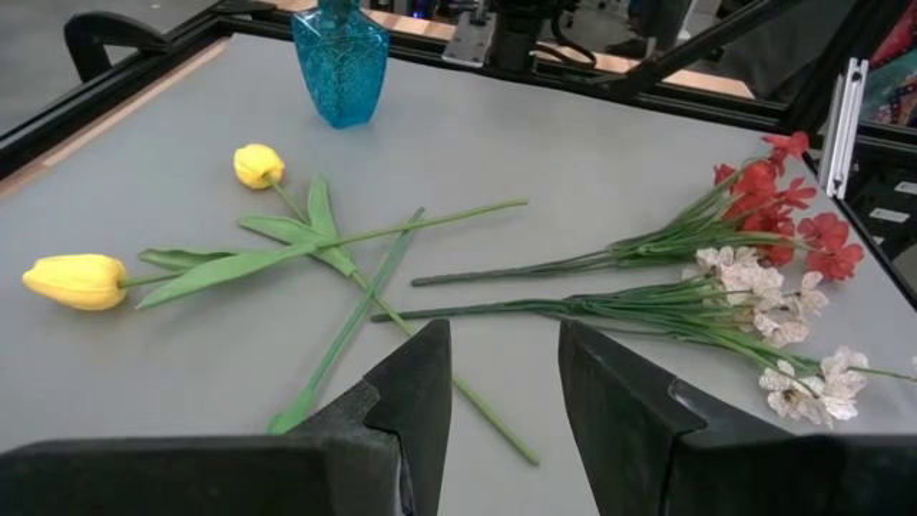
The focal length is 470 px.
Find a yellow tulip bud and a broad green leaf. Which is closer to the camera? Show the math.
Yellow tulip bud: pixel (75, 278), depth ~ 25.9 cm
Broad green leaf: pixel (231, 267), depth ~ 29.1 cm
Depths: 25.9 < 29.1
Closer to the camera: yellow tulip bud
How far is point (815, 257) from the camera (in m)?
0.382
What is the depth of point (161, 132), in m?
0.414
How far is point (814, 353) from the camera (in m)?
0.328
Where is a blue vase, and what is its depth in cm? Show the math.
Location: (341, 40)
Endpoints: (302, 70), (387, 50)
Apparent span = sqrt((387 - 302)**2 + (70 - 50)**2) = 87 px
Actual span ~ 8.1 cm
Distance from the camera = focal length * actual span / apparent span = 470 * 8.1 / 87 = 43.8 cm
